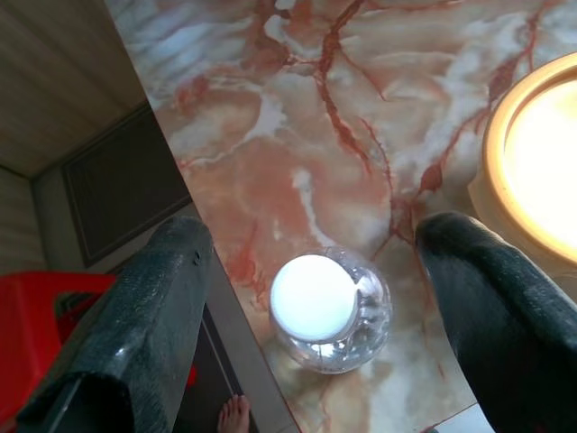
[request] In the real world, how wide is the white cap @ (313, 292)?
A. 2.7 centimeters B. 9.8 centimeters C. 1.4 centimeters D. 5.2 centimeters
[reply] A. 2.7 centimeters
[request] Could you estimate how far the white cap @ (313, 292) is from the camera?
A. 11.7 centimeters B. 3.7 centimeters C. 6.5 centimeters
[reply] A. 11.7 centimeters
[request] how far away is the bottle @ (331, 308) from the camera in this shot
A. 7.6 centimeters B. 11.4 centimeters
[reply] B. 11.4 centimeters
